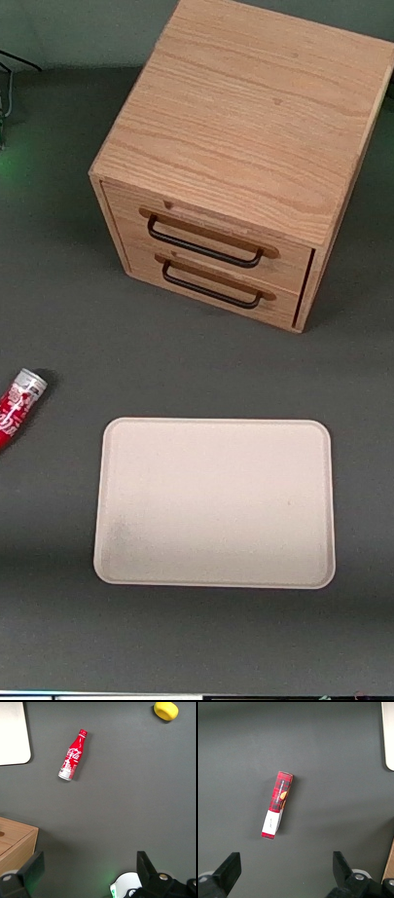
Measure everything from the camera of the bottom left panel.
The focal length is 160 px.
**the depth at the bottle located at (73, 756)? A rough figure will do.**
About 56 cm.

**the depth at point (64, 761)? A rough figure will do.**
About 58 cm.

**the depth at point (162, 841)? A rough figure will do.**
About 66 cm.

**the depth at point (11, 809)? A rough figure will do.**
About 66 cm.

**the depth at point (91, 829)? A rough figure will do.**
About 66 cm.

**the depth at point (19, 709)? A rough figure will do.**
About 58 cm.

